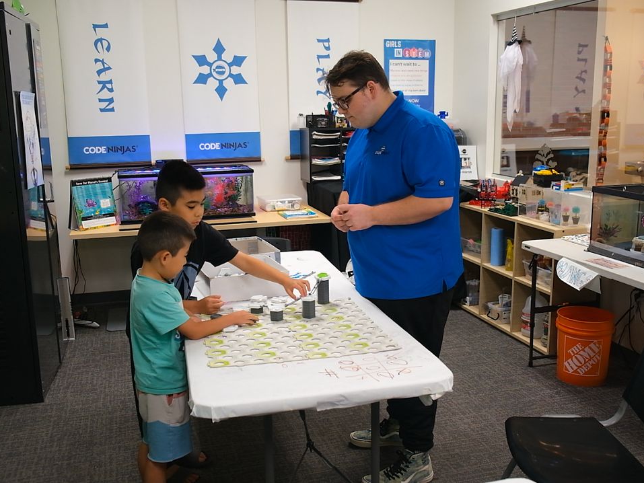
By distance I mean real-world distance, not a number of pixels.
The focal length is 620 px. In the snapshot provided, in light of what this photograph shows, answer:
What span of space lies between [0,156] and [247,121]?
7.22 feet

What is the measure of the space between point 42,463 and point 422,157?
81.9 inches

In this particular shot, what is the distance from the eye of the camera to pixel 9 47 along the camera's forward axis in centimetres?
303

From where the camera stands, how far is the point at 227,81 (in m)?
4.87

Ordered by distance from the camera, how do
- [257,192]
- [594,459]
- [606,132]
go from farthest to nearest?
[257,192], [606,132], [594,459]

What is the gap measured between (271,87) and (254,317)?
10.8 ft

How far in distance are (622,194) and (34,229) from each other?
308 centimetres

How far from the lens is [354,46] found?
5.09m

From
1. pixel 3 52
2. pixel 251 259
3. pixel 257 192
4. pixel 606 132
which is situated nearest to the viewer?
pixel 251 259

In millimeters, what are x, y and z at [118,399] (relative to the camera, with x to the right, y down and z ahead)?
(-1086, 845, 3316)

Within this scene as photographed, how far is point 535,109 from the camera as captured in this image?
4522mm

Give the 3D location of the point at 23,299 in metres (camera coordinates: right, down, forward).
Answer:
(-1.53, 0.30, 3.20)

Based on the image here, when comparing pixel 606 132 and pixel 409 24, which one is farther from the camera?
pixel 409 24

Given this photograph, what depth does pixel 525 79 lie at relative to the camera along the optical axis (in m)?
4.59

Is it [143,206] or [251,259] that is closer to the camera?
[251,259]

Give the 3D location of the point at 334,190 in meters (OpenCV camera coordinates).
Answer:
(0.10, -0.38, 4.55)

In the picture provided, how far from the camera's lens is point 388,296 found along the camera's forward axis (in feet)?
7.39

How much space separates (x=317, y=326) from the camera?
2.03 meters

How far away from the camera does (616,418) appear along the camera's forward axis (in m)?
2.05

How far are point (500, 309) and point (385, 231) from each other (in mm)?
2294

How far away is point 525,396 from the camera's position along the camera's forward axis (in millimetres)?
3206

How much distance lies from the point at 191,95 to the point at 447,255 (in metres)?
3.19

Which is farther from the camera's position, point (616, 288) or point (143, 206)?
point (143, 206)
